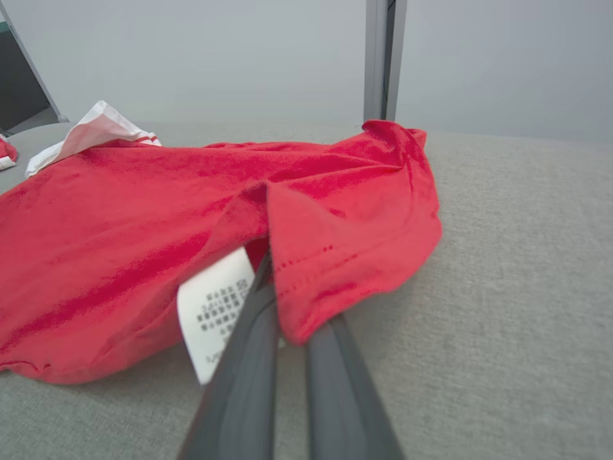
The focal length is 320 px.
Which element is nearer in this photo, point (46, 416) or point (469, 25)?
point (46, 416)

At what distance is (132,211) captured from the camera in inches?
9.30

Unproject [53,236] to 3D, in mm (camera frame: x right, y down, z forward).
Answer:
(-195, 5, 229)

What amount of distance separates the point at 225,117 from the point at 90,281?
2.121ft

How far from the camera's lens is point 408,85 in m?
0.58

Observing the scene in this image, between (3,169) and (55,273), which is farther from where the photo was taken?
(3,169)

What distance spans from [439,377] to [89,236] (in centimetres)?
24.0

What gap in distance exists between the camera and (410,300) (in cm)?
17.4

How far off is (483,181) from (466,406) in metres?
0.19

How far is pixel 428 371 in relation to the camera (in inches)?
5.76

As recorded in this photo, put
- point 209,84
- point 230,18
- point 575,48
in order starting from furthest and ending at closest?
point 209,84
point 230,18
point 575,48

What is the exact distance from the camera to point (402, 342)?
15.7 centimetres

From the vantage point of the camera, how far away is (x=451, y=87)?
560 millimetres

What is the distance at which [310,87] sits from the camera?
0.64 meters

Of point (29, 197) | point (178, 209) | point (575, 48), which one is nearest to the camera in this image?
point (178, 209)

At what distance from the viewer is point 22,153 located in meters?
0.41

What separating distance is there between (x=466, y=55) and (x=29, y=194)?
0.64 m

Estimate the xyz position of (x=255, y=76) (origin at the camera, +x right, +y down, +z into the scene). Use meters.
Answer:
(-0.112, -0.333, 0.665)

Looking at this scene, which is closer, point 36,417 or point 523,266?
point 36,417

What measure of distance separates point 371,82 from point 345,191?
455 mm

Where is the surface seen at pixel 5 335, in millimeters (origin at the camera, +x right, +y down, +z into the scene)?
(-175, 61, 168)

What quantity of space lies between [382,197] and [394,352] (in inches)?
4.16

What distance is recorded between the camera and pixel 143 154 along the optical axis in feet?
0.94
